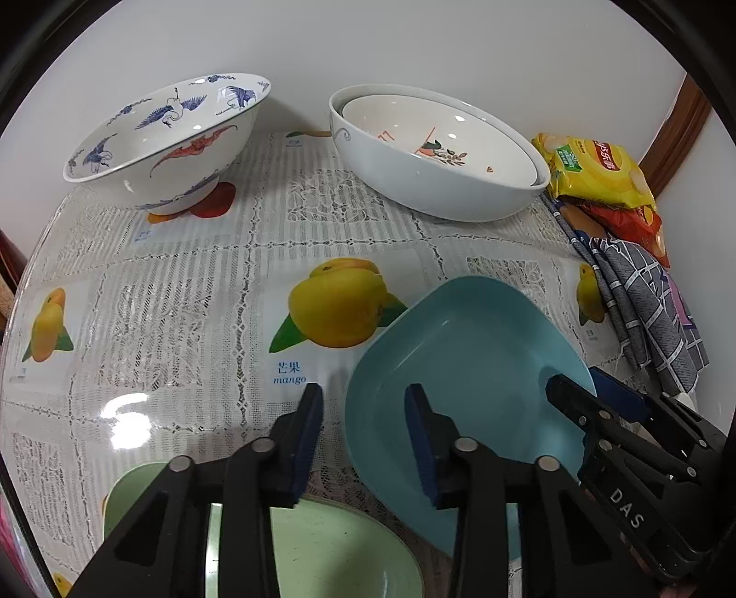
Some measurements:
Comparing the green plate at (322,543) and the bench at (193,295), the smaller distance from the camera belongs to the green plate.
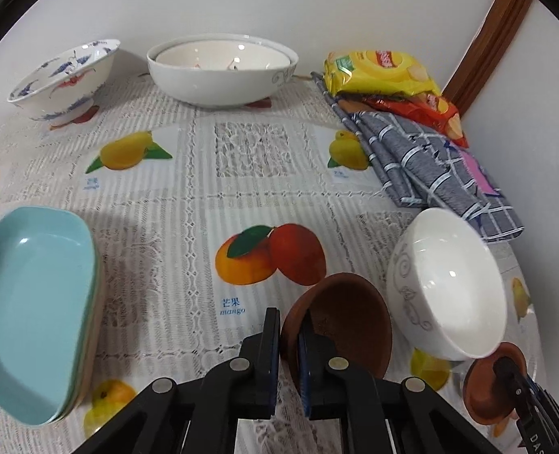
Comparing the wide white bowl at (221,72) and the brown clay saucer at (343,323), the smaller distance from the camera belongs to the brown clay saucer.
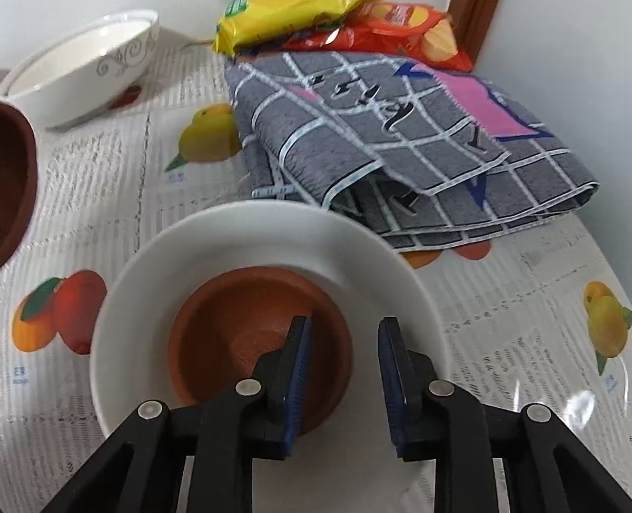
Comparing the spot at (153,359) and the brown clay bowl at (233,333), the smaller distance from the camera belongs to the spot at (153,359).
